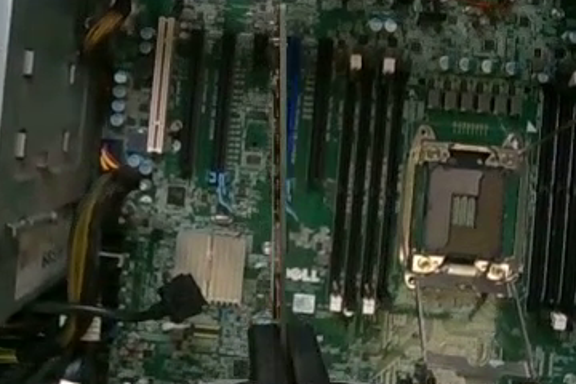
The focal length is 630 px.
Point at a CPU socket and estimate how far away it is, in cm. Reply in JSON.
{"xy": [463, 213], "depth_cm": 39.7}
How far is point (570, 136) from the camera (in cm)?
39.3
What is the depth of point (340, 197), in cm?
40.0
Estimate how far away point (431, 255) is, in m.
0.40
